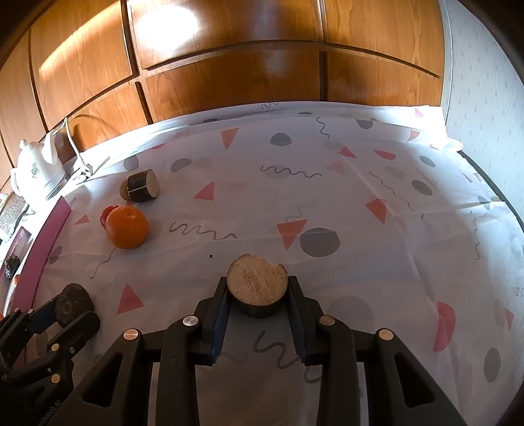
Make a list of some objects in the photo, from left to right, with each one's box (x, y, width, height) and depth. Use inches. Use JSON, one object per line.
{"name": "red tomato", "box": [100, 205, 19, 24], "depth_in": 6.6}
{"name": "orange fruit", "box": [105, 205, 43, 44], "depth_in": 5.7}
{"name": "wooden cabinet", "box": [146, 49, 173, 72], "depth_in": 12.5}

